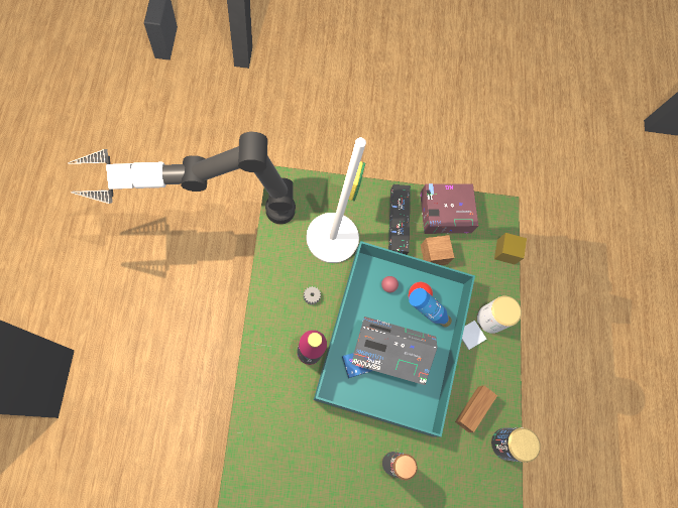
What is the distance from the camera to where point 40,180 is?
2.13 meters

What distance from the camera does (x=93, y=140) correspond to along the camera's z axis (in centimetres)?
220.4

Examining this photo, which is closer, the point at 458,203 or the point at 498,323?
the point at 498,323

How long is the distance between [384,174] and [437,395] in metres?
1.15

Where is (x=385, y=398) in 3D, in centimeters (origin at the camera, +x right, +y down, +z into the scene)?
(11.4, 35.2, 135.7)

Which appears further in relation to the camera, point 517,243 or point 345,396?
point 517,243

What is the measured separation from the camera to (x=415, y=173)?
231.4 cm

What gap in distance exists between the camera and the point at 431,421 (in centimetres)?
135.2

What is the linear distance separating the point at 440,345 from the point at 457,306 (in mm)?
112

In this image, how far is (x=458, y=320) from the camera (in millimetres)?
1414

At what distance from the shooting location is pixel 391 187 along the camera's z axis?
1511mm

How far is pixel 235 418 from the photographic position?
1.31m

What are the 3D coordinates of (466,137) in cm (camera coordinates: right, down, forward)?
(54.6, -49.9, 239.4)

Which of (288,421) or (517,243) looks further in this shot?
(517,243)

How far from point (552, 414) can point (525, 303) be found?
42.0 centimetres

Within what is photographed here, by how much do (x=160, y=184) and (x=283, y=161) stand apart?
1.03m

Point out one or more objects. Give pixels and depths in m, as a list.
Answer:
- cube (511, 248): 1.456 m
- bottle (311, 347): 1.208 m
- can (400, 465): 1.188 m

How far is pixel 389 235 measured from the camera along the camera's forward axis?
1477mm
